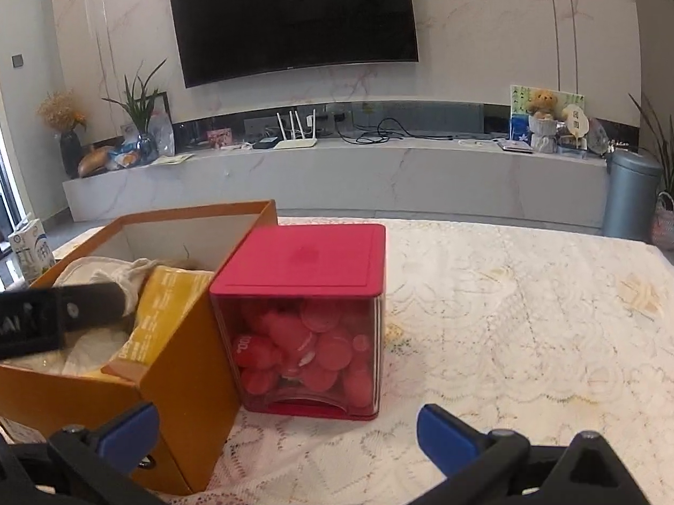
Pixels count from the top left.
Does the width of the red container located at (299, 296) fall short of 20 cm? Return a boolean. True
When the red container located at (299, 296) is moved to the orange box located at (189, 384), does it go right or left in the photo? Left
In image coordinates, must the orange box located at (189, 384) move up or down to reach the red container located at (299, 296)? Up
